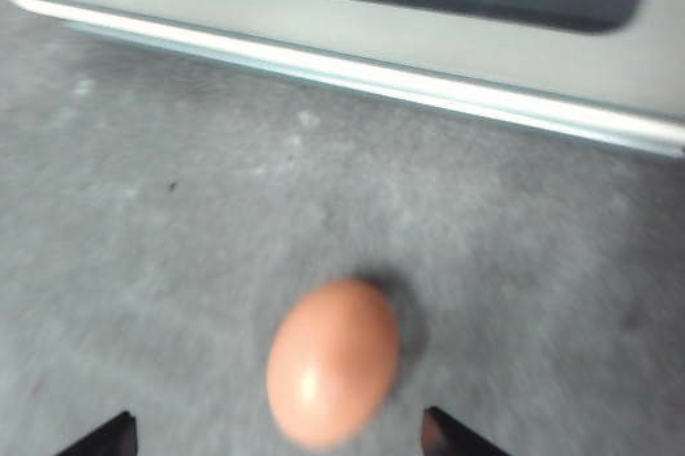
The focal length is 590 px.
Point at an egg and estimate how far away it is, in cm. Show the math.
Pixel: (334, 357)
Edges: (293, 440), (370, 285)
Span in pixels = √((370 - 293)² + (440 - 285)²) = 173 px
Real span ≈ 6.0 cm
Depth = focal length × real span / span in pixels = 590 × 6.0 / 173 = 20.5 cm
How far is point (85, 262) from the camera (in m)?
0.275
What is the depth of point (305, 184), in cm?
24.7
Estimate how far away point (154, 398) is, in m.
0.249
